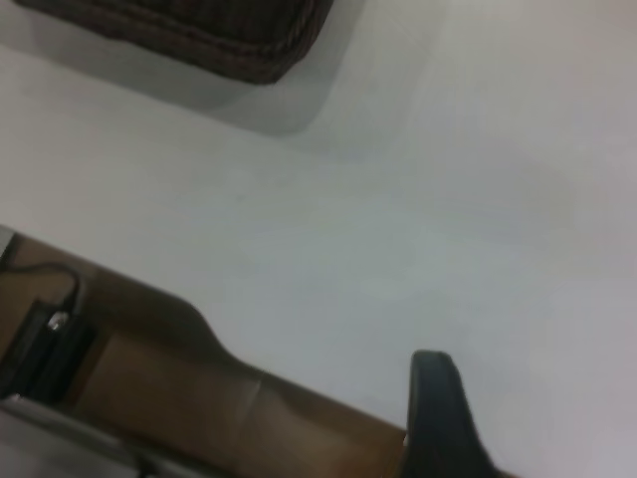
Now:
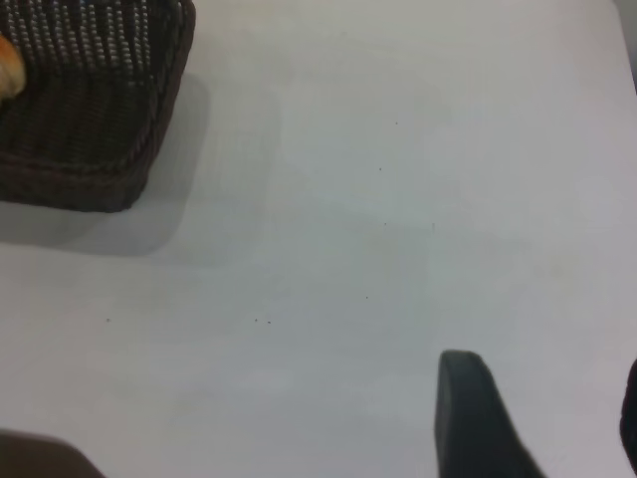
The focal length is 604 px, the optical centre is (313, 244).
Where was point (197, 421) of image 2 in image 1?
[309, 311]
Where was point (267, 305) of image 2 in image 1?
[395, 212]
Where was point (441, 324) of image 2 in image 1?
[574, 269]
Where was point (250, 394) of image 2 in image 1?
[362, 298]
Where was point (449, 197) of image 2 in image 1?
[622, 128]
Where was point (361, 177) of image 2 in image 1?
[527, 87]
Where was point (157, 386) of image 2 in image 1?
[278, 271]
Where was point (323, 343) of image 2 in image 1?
[445, 263]
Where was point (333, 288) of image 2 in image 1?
[467, 208]
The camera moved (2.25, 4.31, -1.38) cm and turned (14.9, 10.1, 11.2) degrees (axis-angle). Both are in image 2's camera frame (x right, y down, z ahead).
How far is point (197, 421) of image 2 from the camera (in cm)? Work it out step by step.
In image 1: (309, 311)
Lens distortion: small
Without the rotation = (309, 311) rotated by (-14.9, -10.1, -11.2) degrees = (228, 491)
Shift in y = 491 - 421 = 70 px
Pixels from centre = 491 - 244 = 247 px
Depth = (focal length · move down - pixels from centre · move ahead) / shift = (604 · 4.31 - 247 · (-1.38)) / 70 = (2603.24 - (-340.86)) / 70 = 2944.1 / 70 = 42.1 cm
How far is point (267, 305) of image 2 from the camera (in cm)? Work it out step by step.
In image 1: (395, 212)
Lens distortion: small
Without the rotation = (395, 212) rotated by (-14.9, -10.1, -11.2) degrees = (296, 365)
Shift in y = 365 - 305 = 60 px
Pixels from centre = 365 - 244 = 121 px
Depth = (focal length · move down - pixels from centre · move ahead) / shift = (604 · 4.31 - 121 · (-1.38)) / 60 = (2603.24 - (-166.98)) / 60 = 2770.22 / 60 = 46.2 cm
